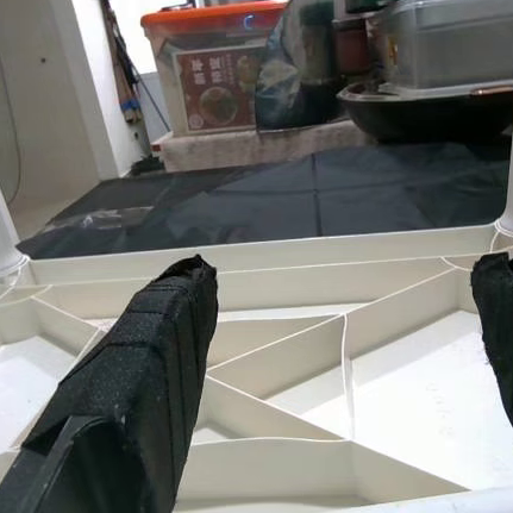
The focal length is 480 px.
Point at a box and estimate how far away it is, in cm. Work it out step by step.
Position in the image: (208, 49)
Edges: (214, 7), (226, 130)
Span in the image = sqrt((226 - 214)^2 + (130 - 7)^2) = 124 px
Physical span: about 28.2 cm
Distance from the camera = focal length * physical span / span in the image = 480 * 28.2 / 124 = 109.2 cm
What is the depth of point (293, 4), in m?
1.10
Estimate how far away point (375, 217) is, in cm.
56.8
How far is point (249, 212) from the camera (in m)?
0.63
